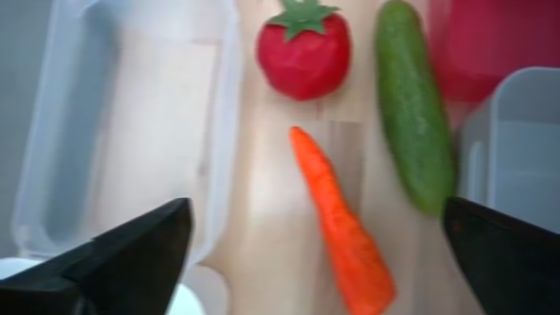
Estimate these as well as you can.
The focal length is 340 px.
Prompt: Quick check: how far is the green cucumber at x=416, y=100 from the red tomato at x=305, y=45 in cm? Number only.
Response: 8.3

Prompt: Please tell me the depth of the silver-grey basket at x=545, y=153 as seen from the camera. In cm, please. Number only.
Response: 24.8

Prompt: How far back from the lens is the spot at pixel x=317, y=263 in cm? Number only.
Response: 25.7

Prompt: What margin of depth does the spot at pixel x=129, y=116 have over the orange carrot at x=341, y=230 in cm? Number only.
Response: 5.8

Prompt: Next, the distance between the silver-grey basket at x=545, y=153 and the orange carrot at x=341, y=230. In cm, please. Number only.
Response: 16.7

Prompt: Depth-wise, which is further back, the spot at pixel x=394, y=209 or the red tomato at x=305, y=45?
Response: spot at pixel x=394, y=209

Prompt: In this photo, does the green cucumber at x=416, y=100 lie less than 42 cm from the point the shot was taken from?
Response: yep

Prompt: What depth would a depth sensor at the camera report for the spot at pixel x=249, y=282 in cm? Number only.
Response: 26.0

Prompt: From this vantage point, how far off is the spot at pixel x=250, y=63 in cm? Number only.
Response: 28.6

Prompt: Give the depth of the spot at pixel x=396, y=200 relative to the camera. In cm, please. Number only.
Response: 25.7

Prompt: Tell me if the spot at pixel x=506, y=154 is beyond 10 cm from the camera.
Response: yep

